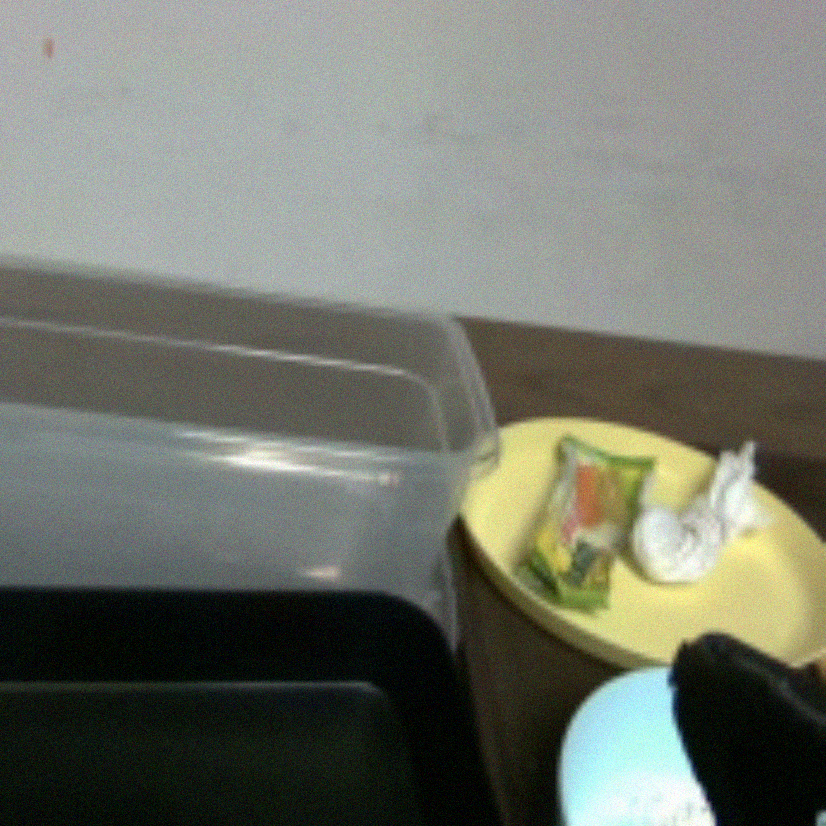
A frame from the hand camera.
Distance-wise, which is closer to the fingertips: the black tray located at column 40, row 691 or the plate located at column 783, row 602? black tray
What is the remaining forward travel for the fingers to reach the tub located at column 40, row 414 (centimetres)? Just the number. 14.8
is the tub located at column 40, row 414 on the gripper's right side no
